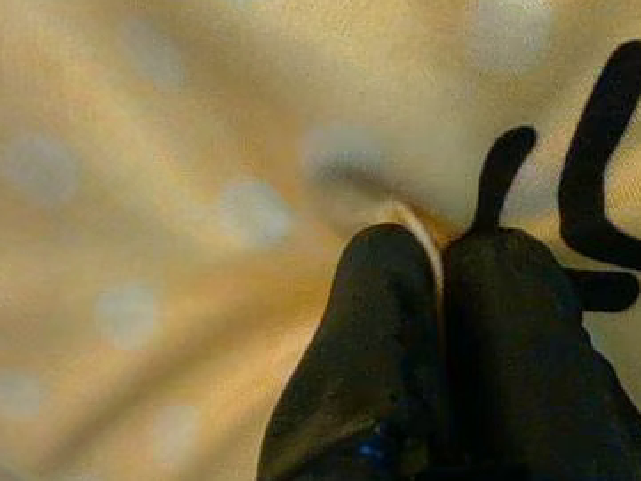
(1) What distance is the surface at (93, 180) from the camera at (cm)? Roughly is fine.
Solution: about 11 centimetres
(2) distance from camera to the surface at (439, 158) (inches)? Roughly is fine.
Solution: about 4 inches
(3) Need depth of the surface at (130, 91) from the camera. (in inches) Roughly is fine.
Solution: about 4 inches
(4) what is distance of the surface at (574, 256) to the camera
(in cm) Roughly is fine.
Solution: about 10 centimetres
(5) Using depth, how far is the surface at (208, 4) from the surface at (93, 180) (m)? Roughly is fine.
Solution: about 0.04 metres
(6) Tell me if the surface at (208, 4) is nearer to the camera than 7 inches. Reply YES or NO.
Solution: YES
